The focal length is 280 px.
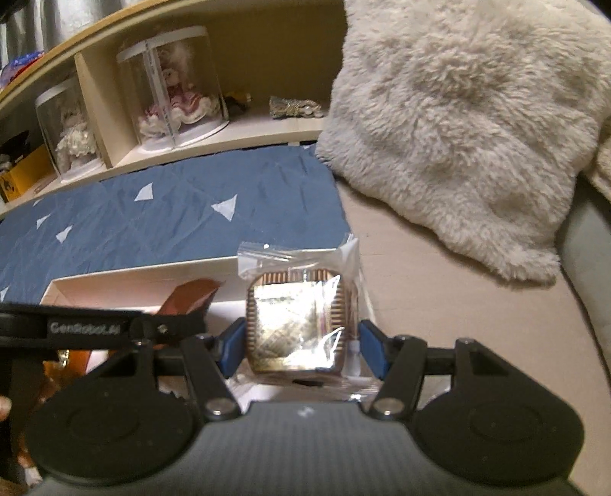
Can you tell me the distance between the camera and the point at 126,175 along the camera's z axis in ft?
1.345

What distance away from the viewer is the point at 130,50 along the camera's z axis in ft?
1.014

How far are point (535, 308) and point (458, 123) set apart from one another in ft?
0.683

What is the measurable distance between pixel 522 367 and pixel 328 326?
0.214 m

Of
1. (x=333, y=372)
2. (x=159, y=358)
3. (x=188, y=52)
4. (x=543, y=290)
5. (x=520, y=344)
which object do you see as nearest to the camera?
(x=159, y=358)

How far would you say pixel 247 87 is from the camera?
1.892ft

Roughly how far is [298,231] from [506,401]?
256mm

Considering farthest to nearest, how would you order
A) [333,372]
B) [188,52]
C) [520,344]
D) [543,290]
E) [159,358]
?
1. [188,52]
2. [543,290]
3. [520,344]
4. [333,372]
5. [159,358]

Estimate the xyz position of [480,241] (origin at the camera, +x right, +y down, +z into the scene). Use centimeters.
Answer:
(17.5, -1.8, 24.3)

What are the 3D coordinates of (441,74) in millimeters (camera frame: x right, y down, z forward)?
(122, -165, 192)

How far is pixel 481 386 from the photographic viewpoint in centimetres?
5.7

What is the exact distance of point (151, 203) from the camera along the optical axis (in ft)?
1.141

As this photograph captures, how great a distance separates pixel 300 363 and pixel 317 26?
690mm

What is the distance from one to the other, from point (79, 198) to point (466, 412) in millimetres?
568

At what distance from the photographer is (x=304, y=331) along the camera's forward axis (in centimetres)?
12.4

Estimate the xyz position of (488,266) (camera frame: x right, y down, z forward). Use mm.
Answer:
(194, 8, 254)

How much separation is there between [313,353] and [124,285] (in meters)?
0.203

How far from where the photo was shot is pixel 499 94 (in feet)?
0.574

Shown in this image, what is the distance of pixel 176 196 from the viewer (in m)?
0.353

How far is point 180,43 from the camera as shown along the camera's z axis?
342 millimetres

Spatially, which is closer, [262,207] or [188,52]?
[262,207]

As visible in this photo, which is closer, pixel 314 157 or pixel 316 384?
pixel 316 384
